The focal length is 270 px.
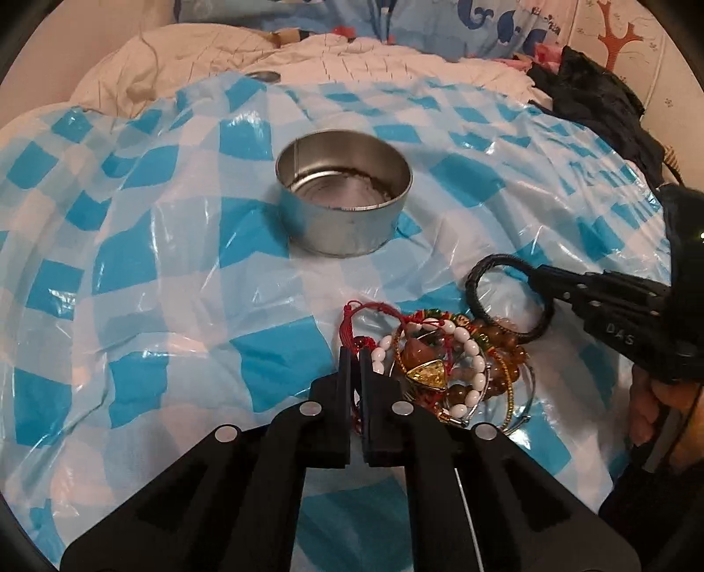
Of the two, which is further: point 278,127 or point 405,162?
point 278,127

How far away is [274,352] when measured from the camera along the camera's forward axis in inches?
5.96

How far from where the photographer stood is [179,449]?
99mm

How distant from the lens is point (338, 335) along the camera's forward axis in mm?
161

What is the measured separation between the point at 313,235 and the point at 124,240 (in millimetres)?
144

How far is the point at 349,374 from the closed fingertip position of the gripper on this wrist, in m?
0.032

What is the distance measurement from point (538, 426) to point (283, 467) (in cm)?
15.3

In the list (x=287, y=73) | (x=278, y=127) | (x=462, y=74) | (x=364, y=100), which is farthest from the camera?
(x=462, y=74)

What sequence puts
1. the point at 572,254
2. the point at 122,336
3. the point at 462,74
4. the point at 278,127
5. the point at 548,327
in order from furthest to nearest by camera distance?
the point at 462,74 → the point at 278,127 → the point at 572,254 → the point at 548,327 → the point at 122,336

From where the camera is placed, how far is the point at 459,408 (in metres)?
0.120

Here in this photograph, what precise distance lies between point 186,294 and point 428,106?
16.60 inches

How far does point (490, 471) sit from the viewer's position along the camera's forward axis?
0.049 meters

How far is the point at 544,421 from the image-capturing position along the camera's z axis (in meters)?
0.121

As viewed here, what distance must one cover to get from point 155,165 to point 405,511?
31.6 centimetres

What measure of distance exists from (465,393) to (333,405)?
0.268 feet

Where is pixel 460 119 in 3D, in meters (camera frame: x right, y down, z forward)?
(0.188, -0.285, 0.371)

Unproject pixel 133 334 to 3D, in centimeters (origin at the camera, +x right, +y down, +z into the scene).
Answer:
(-14.5, 3.2, 13.7)

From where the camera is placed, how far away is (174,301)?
0.153 metres

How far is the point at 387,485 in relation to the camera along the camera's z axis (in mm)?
94

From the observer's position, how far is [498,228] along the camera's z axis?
220 millimetres

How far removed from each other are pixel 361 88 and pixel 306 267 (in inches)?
17.86

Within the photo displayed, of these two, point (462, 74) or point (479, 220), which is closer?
point (479, 220)

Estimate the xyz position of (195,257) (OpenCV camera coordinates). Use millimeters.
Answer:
(-106, -20, 164)

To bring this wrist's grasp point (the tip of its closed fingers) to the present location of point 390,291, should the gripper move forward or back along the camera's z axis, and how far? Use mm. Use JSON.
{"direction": "forward", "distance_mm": 54}

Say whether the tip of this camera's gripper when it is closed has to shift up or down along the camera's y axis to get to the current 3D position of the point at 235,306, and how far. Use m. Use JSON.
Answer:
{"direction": "up", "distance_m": 0.023}

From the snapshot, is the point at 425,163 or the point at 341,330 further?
the point at 425,163

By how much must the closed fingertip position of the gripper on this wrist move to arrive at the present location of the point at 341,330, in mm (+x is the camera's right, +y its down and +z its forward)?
(-5, -9, 29)
